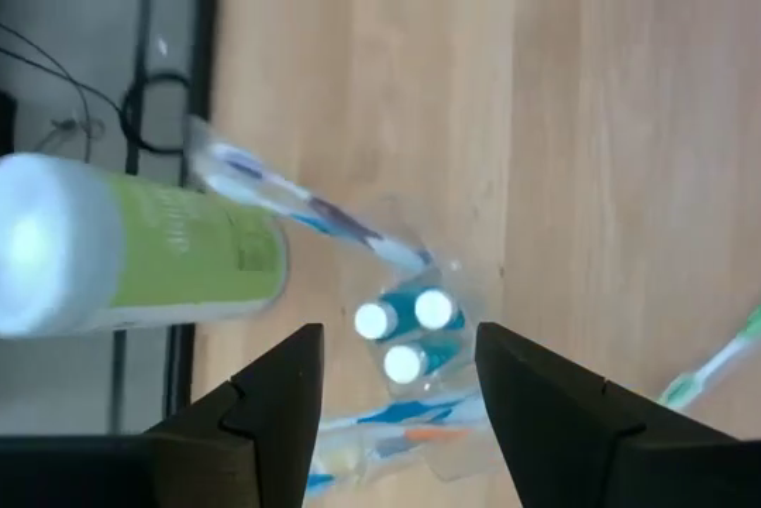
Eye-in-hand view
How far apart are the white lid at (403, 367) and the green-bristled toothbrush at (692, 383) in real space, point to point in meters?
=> 0.185 m
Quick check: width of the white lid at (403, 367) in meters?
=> 0.023 m
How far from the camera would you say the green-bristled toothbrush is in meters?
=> 0.285 m
